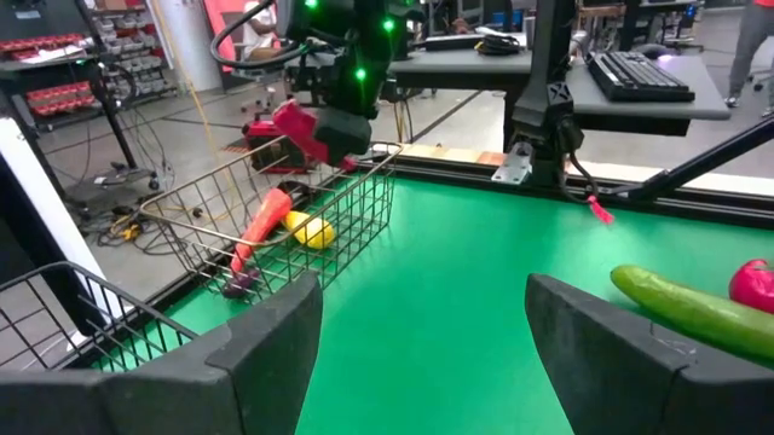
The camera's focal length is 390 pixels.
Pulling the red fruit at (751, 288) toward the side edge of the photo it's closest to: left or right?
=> Right.
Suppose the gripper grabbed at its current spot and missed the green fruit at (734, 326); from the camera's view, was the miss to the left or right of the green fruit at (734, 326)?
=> Left.
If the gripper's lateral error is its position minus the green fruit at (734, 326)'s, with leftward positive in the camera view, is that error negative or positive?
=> Positive.
